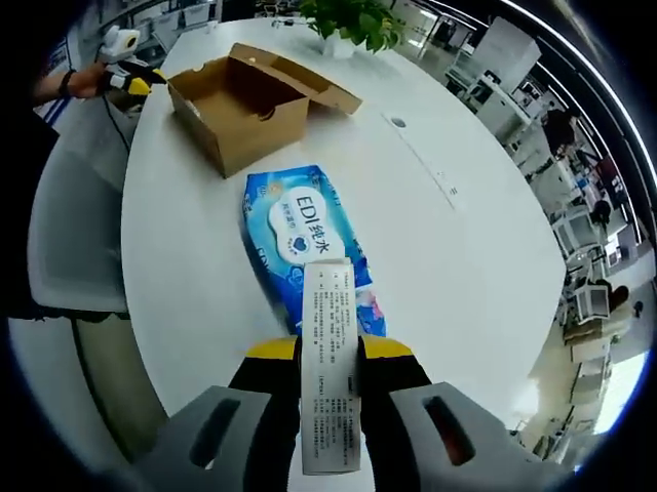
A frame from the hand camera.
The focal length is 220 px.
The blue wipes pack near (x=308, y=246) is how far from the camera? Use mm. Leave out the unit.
237

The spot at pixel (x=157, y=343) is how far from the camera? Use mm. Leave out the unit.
184

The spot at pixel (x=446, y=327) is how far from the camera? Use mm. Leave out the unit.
274

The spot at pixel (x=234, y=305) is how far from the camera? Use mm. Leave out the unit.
230

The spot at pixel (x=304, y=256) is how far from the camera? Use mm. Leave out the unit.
231

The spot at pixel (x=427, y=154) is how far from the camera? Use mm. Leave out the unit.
422

